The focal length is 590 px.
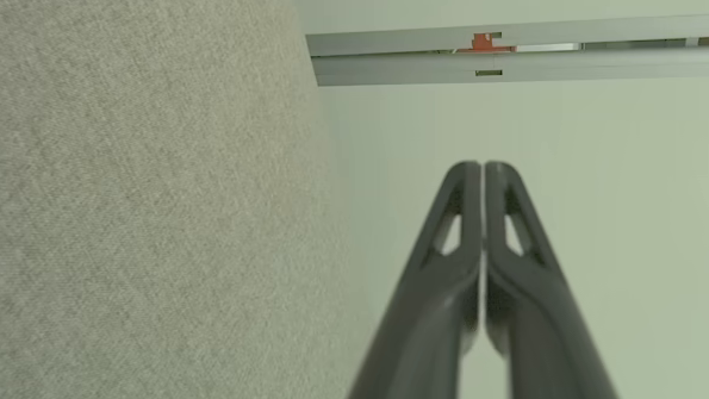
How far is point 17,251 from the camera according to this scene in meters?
0.19

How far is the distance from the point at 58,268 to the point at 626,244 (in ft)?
2.74

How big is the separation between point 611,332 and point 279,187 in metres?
0.82

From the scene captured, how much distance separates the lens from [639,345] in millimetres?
989

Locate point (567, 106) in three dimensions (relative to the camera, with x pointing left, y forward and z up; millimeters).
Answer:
(-285, 742, 125)

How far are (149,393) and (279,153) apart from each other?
6.19 inches

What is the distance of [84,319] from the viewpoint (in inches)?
8.57

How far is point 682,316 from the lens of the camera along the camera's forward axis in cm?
92.8

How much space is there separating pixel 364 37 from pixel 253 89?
0.44m

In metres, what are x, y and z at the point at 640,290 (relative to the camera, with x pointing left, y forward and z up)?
(-0.470, 0.910, -0.152)

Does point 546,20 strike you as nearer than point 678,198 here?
Yes

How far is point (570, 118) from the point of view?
2.466ft

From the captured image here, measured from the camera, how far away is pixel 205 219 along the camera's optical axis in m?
0.28

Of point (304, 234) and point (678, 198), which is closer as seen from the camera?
point (304, 234)

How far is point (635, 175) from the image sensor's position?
78.3 cm

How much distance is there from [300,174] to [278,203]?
4.3 centimetres

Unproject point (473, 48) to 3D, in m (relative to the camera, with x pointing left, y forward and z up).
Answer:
(-0.152, 0.723, 0.196)

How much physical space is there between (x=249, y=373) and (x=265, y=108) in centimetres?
14.5

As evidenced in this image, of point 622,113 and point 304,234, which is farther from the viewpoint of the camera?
point 622,113

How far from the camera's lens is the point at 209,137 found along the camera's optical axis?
0.29m

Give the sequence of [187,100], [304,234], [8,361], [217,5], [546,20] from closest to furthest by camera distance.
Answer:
[8,361] < [187,100] < [217,5] < [304,234] < [546,20]

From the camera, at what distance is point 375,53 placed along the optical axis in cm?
75.7

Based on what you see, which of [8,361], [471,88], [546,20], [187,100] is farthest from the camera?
[471,88]
